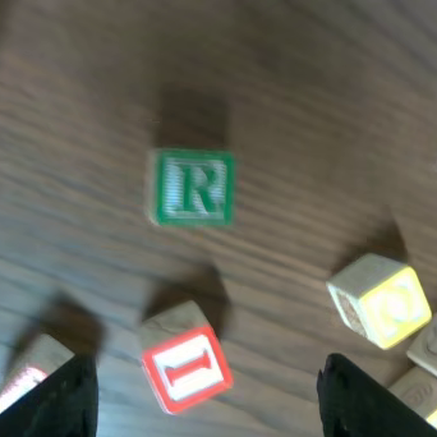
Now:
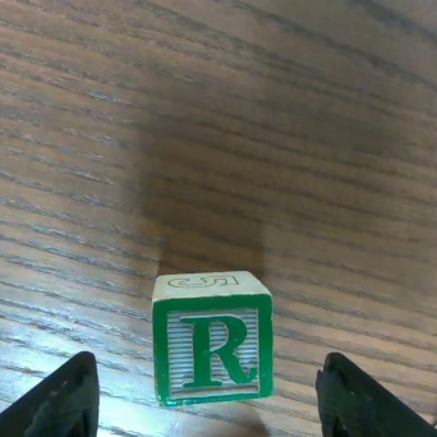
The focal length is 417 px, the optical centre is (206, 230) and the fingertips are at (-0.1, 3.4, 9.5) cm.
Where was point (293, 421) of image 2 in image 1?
[237, 267]
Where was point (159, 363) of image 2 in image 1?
[160, 193]
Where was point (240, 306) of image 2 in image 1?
[215, 160]
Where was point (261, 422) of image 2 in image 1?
[213, 266]
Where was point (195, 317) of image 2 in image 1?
[185, 164]
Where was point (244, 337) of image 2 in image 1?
[217, 180]
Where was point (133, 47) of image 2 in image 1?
out of view
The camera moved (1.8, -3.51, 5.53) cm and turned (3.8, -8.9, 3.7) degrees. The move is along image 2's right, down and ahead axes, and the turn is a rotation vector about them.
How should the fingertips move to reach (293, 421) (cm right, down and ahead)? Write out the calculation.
Match in image 1: (237, 267)
Lens distortion: small
With the camera's turn undone = (237, 267) rotated by (-3.8, 8.9, -3.7) degrees = (307, 292)
Parallax in y = 292 - 421 = -129 px
Pixels from centre = 292 - 230 = 62 px
Depth = (focal length * move down - pixels from centre * move ahead) / parallax = (417 * (-3.51) - 62 * 5.53) / (-129) = (-1463.67 - 342.86) / (-129) = -1806.53 / (-129) = 14.0 cm
Right of the camera = (x - centre x) * depth / focal length = (293 - 206) * 14.0 / 417 = 2.9 cm
Down from the camera = (y - centre y) * depth / focal length = (421 - 230) * 14.0 / 417 = 6.4 cm
Offset = (right, down, depth) - fingertips = (2.9, 6.4, 14.0) - (-0.1, 3.4, 9.5) = (3.0, 3.0, 4.5) cm
Between the fingers? no
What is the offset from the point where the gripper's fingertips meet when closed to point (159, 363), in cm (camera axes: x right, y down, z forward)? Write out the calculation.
Match in image 1: (160, 193)
Lens distortion: small
With the camera's turn undone = (160, 193) rotated by (-3.8, 8.9, -3.7) degrees = (224, 222)
Parallax in y = 222 - 363 = -141 px
Pixels from centre = 222 - 230 = -8 px
Depth = (focal length * move down - pixels from centre * move ahead) / parallax = (417 * (-3.51) - (-8) * 5.53) / (-141) = (-1463.67 - (-44.24)) / (-141) = -1419.43 / (-141) = 10.1 cm
Right of the camera = (x - centre x) * depth / focal length = (159 - 206) * 10.1 / 417 = -1.1 cm
Down from the camera = (y - centre y) * depth / focal length = (363 - 230) * 10.1 / 417 = 3.2 cm
Offset = (right, down, depth) - fingertips = (-1.1, 3.2, 10.1) - (-0.1, 3.4, 9.5) = (-1.0, -0.2, 0.6) cm
Between the fingers? maybe
